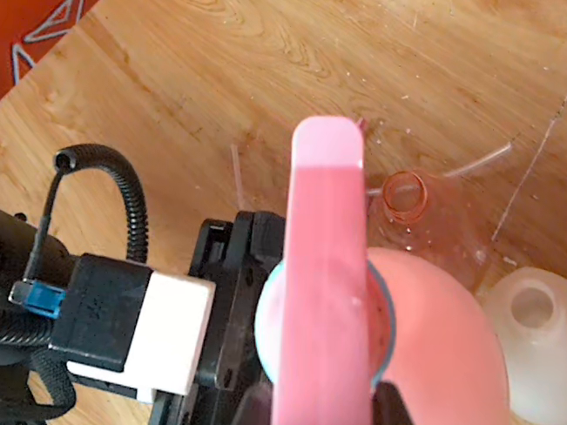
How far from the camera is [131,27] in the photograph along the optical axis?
70.5 centimetres

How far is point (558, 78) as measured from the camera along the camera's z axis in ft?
1.582

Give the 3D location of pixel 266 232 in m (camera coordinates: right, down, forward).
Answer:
(-0.007, 0.007, 0.290)

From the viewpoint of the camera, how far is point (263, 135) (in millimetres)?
581

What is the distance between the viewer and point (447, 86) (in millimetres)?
520

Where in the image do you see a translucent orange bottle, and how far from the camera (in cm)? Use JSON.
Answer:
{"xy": [417, 206], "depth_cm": 36.4}

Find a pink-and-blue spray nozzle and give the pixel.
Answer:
[326, 280]

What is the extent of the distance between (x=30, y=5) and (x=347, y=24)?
43.7 centimetres

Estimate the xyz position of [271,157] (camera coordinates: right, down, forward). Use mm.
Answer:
(-11, -54, 569)

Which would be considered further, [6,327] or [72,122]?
[72,122]

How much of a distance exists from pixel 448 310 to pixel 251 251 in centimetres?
10.4

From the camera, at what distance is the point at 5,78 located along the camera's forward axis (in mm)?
796

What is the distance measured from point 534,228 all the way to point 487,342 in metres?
0.248

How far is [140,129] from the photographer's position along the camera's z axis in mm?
645

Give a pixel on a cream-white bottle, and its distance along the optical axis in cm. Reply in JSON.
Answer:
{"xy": [552, 350], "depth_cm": 31.2}

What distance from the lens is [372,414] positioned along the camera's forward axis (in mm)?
84

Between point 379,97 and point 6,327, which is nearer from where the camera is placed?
point 6,327

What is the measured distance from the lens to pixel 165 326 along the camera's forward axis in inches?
8.41

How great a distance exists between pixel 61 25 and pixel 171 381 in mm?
703
